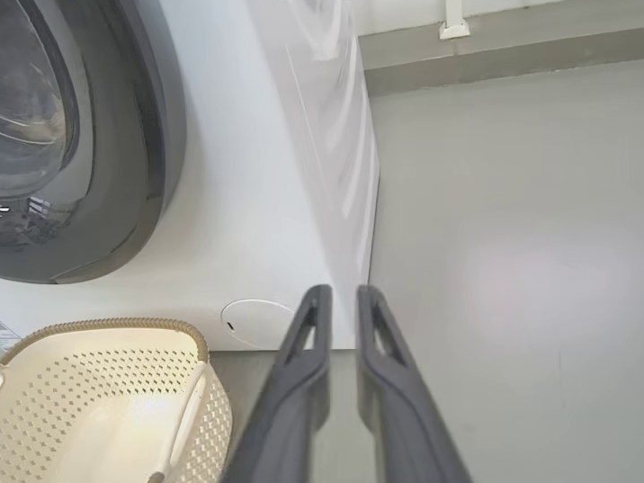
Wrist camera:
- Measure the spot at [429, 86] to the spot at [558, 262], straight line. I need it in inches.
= 24.0
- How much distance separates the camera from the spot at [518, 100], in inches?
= 36.1
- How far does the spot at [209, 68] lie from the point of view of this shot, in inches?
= 12.2
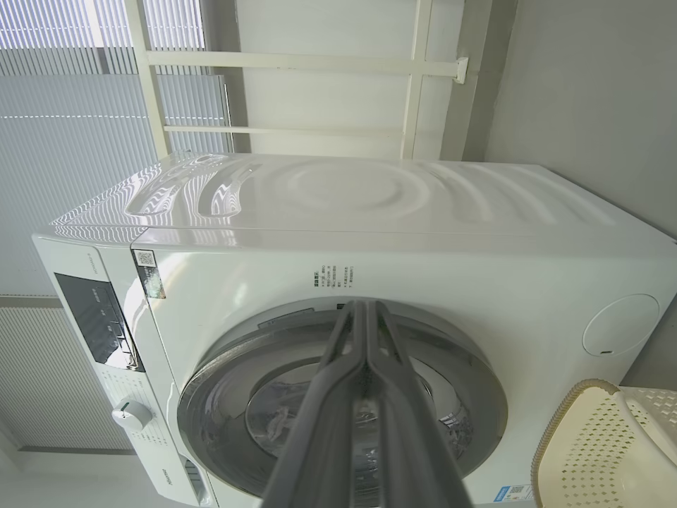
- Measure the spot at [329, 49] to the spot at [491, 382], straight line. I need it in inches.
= 40.6
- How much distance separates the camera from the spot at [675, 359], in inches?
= 16.3
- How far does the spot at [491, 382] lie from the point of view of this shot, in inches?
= 15.9
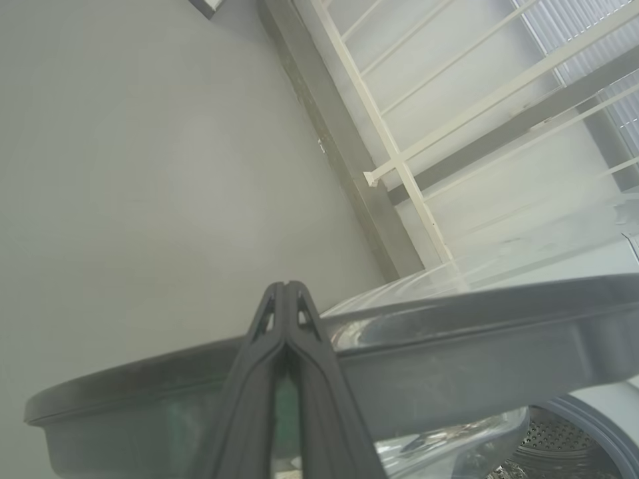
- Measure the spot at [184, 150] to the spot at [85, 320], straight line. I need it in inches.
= 18.8
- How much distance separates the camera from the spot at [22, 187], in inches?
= 20.8
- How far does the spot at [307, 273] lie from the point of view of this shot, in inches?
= 38.0
